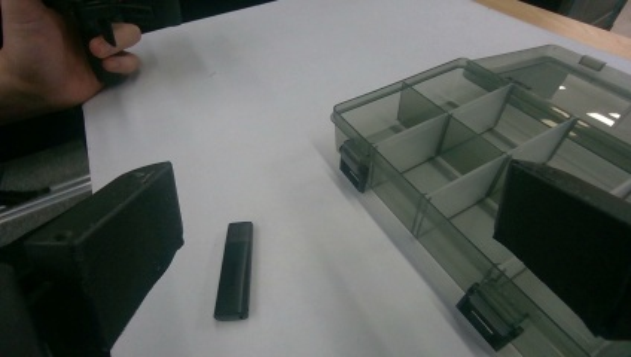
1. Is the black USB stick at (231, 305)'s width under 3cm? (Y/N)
Y
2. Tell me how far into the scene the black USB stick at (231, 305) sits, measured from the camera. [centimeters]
17.3
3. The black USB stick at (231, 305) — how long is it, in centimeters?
6.0
